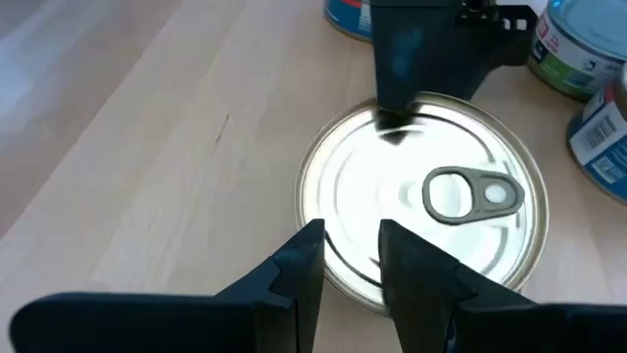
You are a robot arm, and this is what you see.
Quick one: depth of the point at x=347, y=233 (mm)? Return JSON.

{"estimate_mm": 110}

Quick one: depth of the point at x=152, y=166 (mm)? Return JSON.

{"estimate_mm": 159}

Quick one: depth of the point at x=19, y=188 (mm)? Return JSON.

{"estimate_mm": 148}

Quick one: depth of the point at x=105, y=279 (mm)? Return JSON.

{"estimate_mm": 127}

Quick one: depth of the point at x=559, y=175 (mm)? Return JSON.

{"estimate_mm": 173}

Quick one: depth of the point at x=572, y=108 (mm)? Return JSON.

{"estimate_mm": 198}

